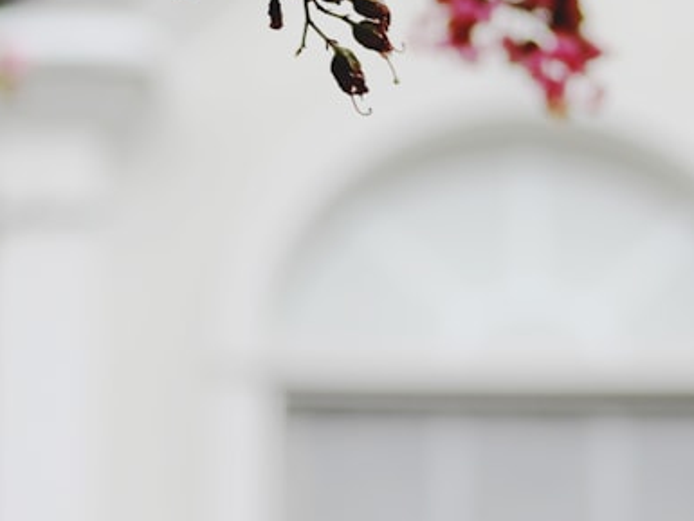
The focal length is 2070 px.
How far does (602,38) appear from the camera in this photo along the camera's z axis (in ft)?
17.0

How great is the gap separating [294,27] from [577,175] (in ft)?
2.64

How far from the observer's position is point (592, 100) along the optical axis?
104 inches

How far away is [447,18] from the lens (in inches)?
101

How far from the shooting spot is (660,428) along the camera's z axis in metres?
5.11

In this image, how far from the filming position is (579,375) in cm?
504

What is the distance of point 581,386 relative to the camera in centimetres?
505

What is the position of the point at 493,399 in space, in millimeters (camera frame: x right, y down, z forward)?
(353, 335, 5084)

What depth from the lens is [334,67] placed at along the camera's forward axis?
67.5 inches

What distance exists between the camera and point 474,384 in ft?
16.6

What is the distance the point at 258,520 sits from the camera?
494 centimetres

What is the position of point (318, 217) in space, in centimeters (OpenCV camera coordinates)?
(-7, -11, 513)

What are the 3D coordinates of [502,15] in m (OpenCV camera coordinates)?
(0.21, -0.33, 2.75)
